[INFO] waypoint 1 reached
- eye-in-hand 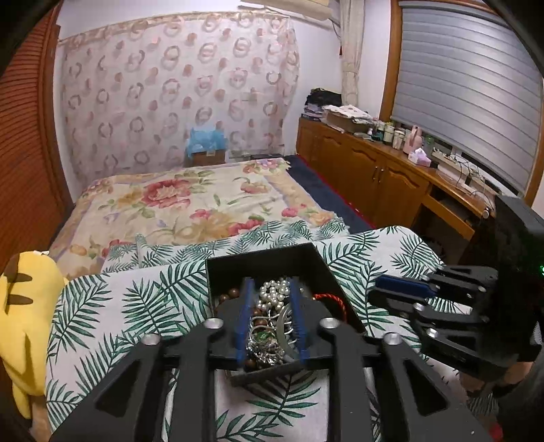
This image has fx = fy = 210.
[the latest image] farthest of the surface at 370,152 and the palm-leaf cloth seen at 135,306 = surface at 370,152
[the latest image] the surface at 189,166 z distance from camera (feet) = 5.8
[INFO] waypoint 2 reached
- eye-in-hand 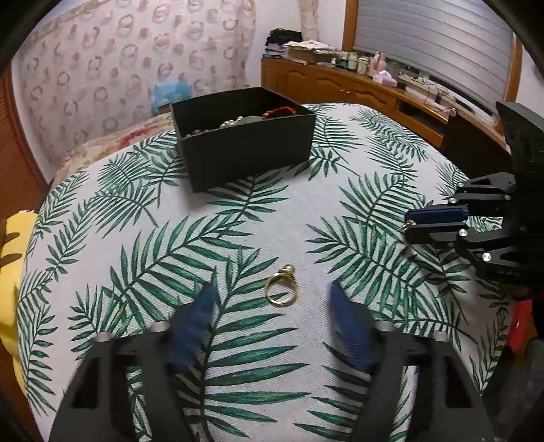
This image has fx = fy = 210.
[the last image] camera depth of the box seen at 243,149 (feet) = 0.6
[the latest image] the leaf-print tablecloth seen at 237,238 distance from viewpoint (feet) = 0.5
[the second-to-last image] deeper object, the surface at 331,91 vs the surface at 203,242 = surface at 331,91
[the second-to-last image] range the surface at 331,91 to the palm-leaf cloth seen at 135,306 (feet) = 8.1
